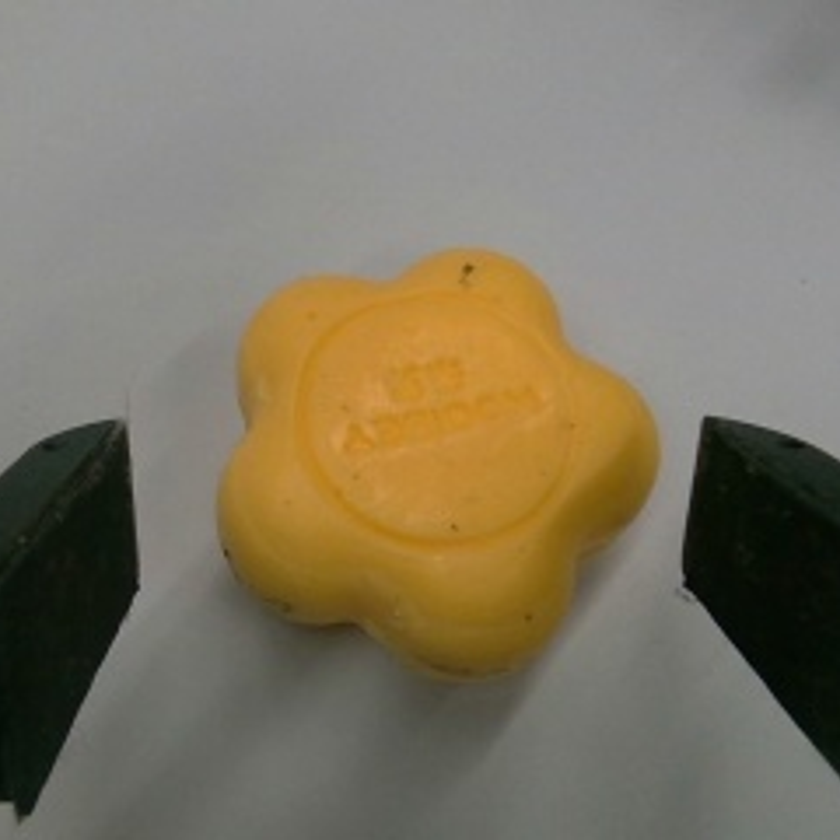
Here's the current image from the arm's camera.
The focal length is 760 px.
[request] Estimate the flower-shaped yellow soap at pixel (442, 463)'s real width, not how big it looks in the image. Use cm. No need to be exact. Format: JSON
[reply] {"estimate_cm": 6}
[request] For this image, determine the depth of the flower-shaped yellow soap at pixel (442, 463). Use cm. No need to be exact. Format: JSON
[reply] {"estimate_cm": 10}
